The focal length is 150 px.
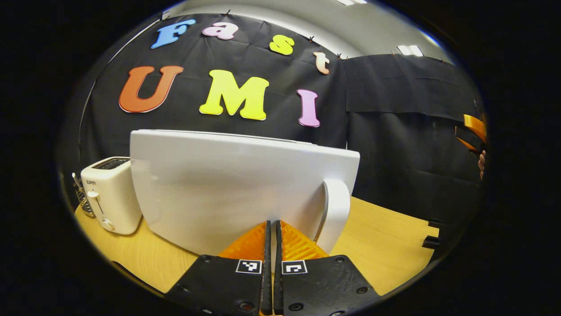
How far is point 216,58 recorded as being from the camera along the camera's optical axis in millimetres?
546

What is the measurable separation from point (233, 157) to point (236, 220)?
0.259 ft

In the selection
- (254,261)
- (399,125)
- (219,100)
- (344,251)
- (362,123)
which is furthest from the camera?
(362,123)

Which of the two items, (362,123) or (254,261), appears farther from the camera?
(362,123)

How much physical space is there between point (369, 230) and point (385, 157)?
2.753ft

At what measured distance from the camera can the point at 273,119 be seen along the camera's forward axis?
2.593ft

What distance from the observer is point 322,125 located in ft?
3.33

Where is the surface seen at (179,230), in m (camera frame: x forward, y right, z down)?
(0.140, -0.142, 0.114)

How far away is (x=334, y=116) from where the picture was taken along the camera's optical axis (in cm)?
108.4

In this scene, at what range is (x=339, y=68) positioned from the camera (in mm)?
1107

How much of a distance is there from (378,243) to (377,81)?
1.35 meters

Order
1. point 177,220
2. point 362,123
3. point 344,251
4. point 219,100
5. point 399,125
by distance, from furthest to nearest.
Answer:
point 362,123 > point 399,125 > point 219,100 > point 344,251 > point 177,220

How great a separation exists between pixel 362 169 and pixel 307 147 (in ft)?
3.83

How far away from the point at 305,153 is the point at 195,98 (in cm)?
66.5

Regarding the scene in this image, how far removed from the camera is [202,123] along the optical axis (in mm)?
582

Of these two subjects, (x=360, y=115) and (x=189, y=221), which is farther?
(x=360, y=115)

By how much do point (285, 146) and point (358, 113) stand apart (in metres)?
1.26

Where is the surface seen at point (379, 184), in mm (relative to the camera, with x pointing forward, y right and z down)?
(938, 794, 236)

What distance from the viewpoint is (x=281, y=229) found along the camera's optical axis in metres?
0.12

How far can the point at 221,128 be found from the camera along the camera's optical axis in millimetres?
638

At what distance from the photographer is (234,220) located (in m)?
0.14

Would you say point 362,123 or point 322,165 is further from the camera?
point 362,123

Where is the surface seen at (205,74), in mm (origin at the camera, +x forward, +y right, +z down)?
(537, -377, -481)
